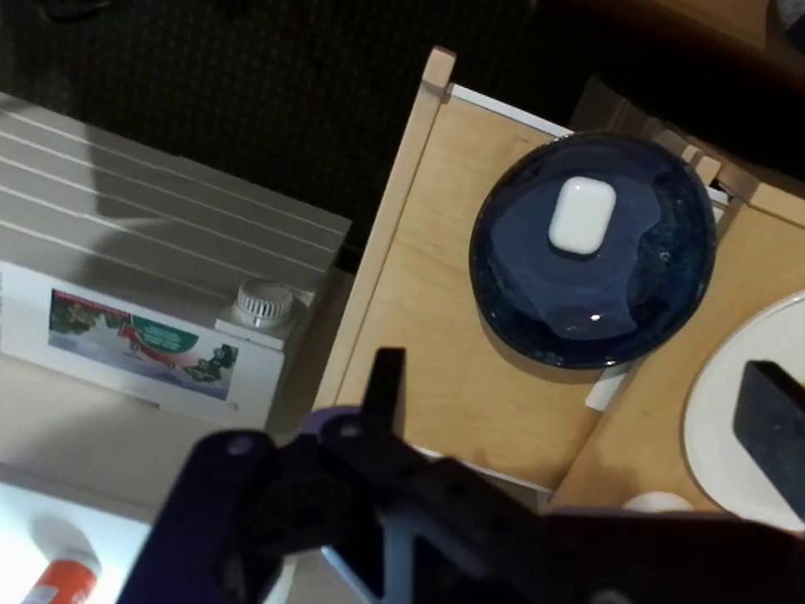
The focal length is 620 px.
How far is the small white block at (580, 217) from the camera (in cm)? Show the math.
Actual size ≈ 6.2 cm
Opposite edges: (571, 252), (592, 178)
Apparent size = √((592 − 571)² + (252 − 178)²) = 77 px
Depth = focal length × actual size ÷ apparent size = 620 × 6.2 ÷ 77 = 49.9 cm
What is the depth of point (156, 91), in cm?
116.3
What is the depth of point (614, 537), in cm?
8.9
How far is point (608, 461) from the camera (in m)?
0.593
